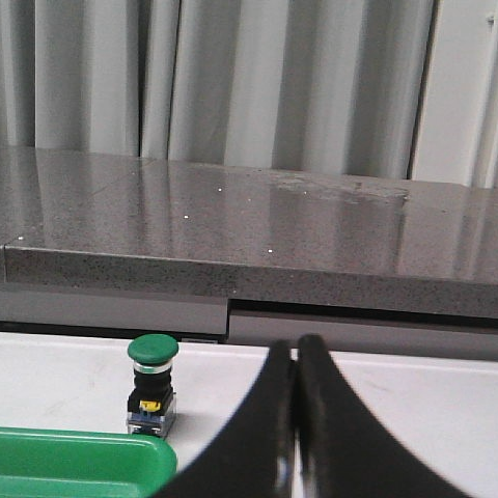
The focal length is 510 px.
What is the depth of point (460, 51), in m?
1.08
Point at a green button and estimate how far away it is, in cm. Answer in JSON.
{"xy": [153, 348], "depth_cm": 39.8}
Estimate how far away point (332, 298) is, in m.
0.54
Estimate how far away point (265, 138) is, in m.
1.13
